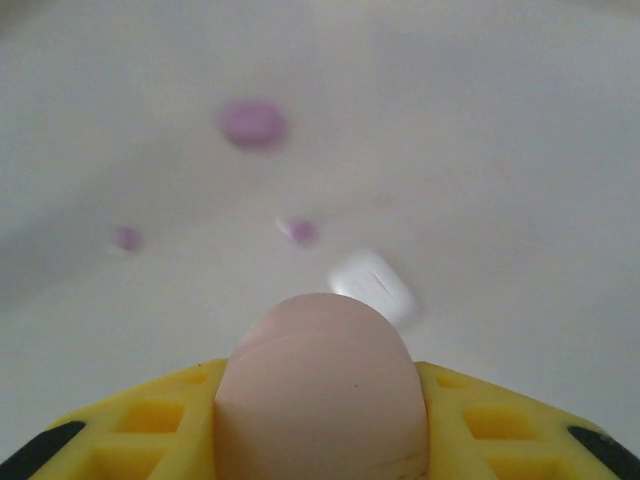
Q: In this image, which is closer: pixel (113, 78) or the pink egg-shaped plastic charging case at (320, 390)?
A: The pink egg-shaped plastic charging case at (320, 390)
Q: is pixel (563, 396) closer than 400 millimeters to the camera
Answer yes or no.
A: Yes
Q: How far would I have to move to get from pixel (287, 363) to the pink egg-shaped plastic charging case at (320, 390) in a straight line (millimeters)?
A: 8 millimeters
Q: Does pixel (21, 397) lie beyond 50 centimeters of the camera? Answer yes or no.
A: No
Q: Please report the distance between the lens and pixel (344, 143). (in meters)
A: 0.368 meters
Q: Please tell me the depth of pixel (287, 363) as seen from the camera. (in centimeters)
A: 7.2 centimeters
